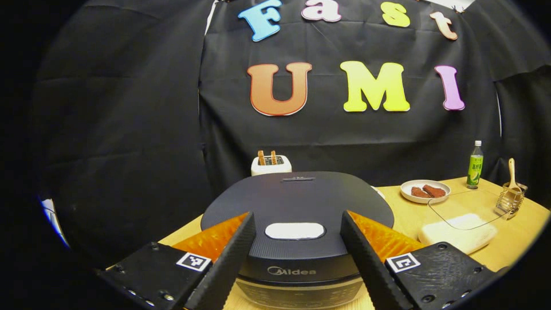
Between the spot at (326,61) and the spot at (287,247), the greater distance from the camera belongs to the spot at (326,61).
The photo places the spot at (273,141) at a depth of 82 centimeters.
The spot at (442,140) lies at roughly 63 centimeters from the camera.
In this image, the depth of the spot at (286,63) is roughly 77 centimeters.
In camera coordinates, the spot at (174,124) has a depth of 76 centimeters.
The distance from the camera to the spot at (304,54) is 75 centimeters.
